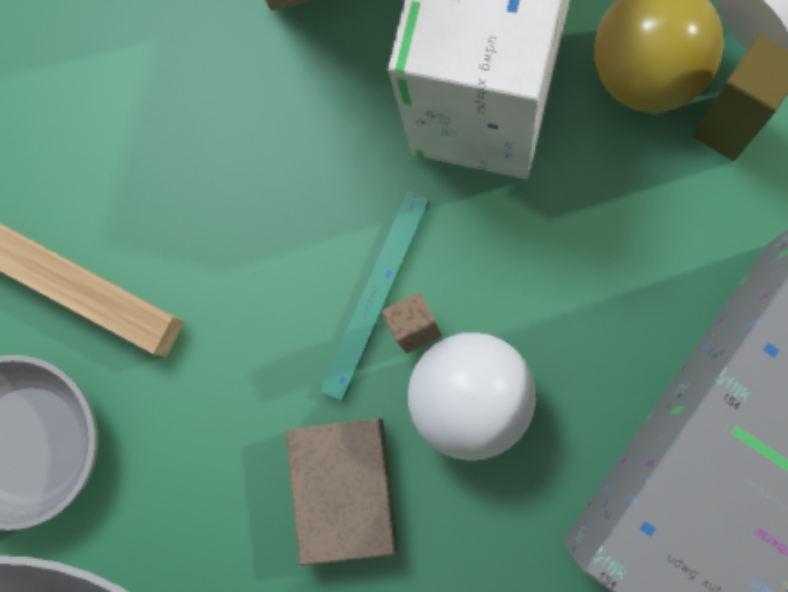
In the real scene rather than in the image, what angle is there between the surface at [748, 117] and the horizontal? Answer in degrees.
Roughly 90°.

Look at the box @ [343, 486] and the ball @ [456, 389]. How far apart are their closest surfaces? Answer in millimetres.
Roughly 17 millimetres.

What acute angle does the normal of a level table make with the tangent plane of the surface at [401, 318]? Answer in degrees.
Roughly 90°.

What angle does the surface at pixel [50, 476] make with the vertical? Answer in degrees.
Roughly 90°.

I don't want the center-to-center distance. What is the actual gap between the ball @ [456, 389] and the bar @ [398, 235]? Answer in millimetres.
Roughly 33 millimetres.

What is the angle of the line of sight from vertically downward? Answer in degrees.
Roughly 11°.

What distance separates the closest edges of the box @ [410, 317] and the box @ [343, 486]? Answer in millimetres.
Roughly 33 millimetres.

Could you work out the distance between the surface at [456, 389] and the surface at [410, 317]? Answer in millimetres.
Roughly 37 millimetres.

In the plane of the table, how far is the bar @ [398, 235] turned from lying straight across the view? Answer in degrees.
Roughly 66°.

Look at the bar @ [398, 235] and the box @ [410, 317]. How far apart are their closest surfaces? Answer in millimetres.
Roughly 8 millimetres.

